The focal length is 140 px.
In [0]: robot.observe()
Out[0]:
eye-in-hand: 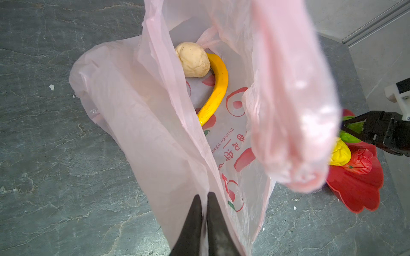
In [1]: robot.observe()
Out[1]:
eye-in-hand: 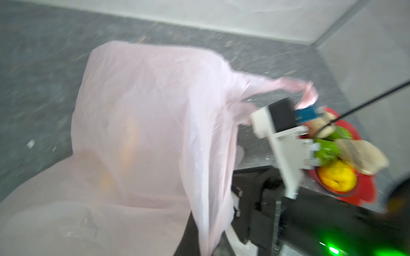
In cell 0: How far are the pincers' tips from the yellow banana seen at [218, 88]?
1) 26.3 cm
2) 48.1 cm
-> 1)
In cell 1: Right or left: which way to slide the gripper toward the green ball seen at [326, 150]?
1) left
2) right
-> 2)
